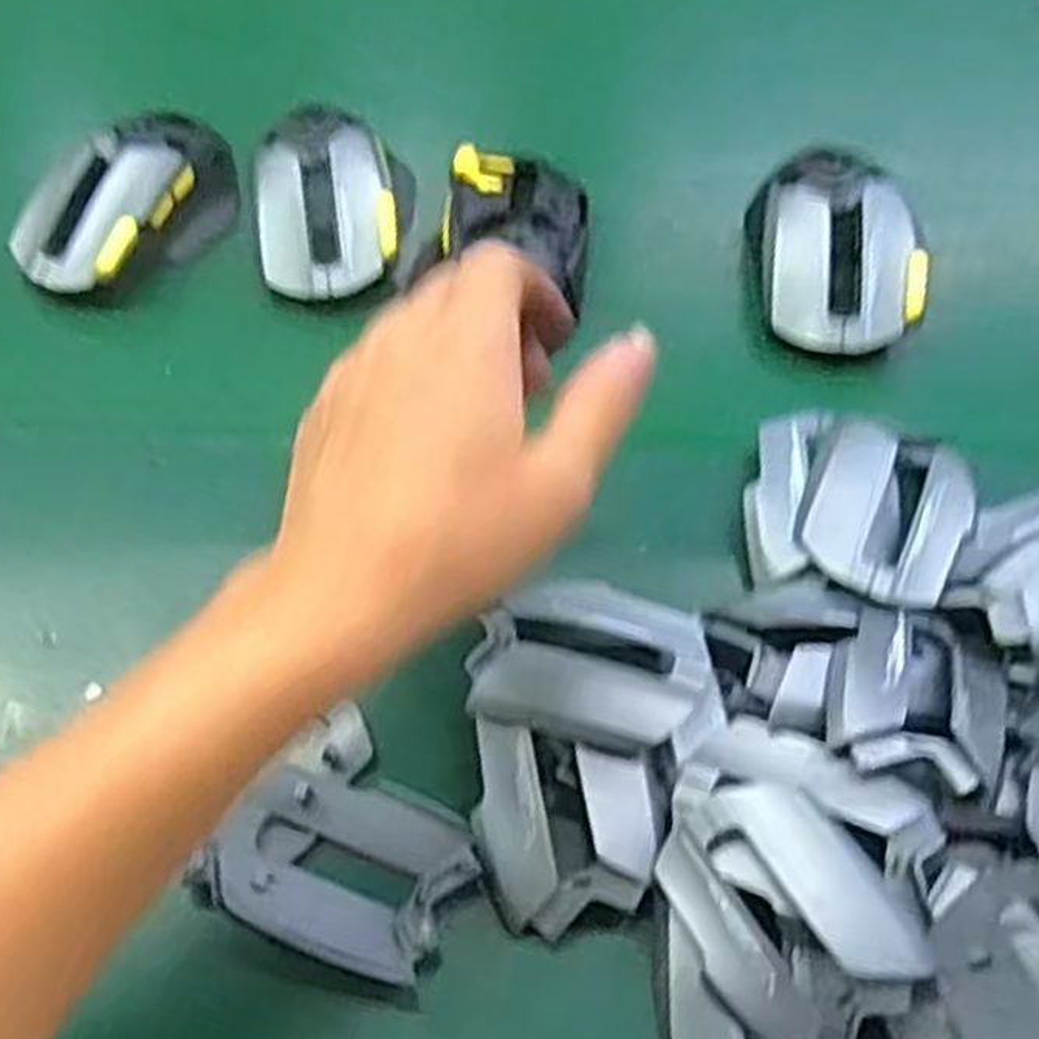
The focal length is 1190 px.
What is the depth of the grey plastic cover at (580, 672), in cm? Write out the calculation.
Opposite edges: (469, 659), (724, 719)
Actual span ≈ 9.1 cm
Span in pixels = √((724 - 469)² + (719 - 659)²) = 262 px
Depth = focal length · actual span / span in pixels = 1190 · 9.1 / 262 = 41.3 cm
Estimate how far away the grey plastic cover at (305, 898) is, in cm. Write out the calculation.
Opposite edges: (213, 832), (435, 950)
Actual span ≈ 8.3 cm
Span in pixels = √((435 - 213)² + (950 - 832)²) = 251 px
Depth = focal length · actual span / span in pixels = 1190 · 8.3 / 251 = 39.4 cm
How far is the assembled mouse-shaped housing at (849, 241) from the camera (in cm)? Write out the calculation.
Opposite edges: (838, 148), (838, 359)
Actual span ≈ 9.1 cm
Span in pixels = 359 - 148 = 211 px
Depth = focal length · actual span / span in pixels = 1190 · 9.1 / 211 = 51.3 cm
